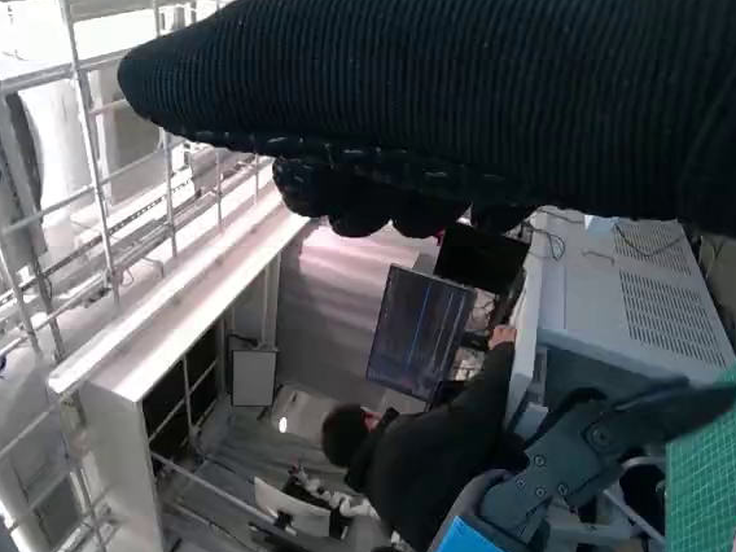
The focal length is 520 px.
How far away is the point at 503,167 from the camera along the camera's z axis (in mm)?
68

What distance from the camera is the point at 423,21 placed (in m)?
0.07

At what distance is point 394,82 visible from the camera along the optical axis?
6.8 centimetres

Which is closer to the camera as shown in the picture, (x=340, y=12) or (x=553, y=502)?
(x=340, y=12)

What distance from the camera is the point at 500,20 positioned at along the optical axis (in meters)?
0.06

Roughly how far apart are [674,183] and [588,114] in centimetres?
1.3

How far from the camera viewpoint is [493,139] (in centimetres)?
6.7

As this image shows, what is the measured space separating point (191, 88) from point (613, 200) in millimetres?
61

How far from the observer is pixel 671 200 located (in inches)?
2.52

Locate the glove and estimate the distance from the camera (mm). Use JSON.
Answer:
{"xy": [464, 93], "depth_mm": 66}

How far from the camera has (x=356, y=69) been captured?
6.9 cm

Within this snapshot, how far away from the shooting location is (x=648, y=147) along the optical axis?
6.1 centimetres

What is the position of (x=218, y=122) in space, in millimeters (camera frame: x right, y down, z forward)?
(-23, -23, 79)

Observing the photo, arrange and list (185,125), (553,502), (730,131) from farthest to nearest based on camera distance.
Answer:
(553,502) > (185,125) > (730,131)

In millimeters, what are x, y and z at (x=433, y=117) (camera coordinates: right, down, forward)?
(9, -21, 68)

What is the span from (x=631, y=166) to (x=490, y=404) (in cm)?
121.5

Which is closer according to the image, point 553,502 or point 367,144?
point 367,144
